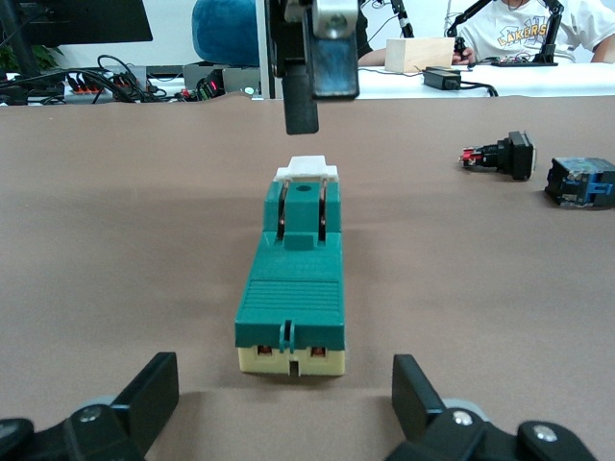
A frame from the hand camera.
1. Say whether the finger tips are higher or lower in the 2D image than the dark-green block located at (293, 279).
Lower.
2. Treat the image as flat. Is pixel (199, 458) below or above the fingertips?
Below.
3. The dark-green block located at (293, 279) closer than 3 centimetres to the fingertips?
Nope.
